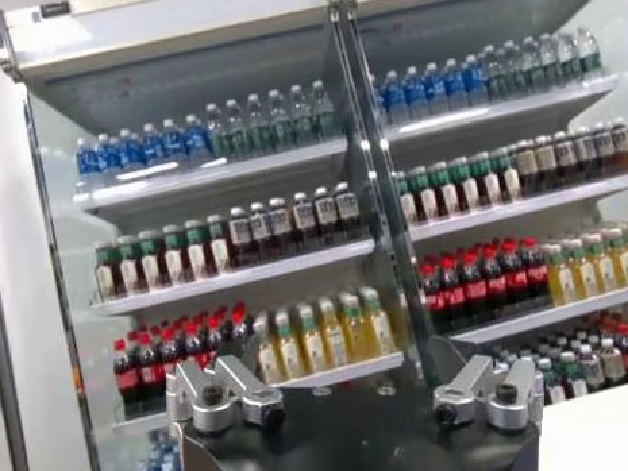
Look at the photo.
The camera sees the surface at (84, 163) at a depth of 1.43 m.
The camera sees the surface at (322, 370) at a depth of 1.35 m.
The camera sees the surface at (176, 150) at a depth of 1.44 m.
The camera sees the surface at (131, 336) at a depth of 1.46 m.
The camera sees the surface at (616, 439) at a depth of 0.47 m.
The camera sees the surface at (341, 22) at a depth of 1.35 m.
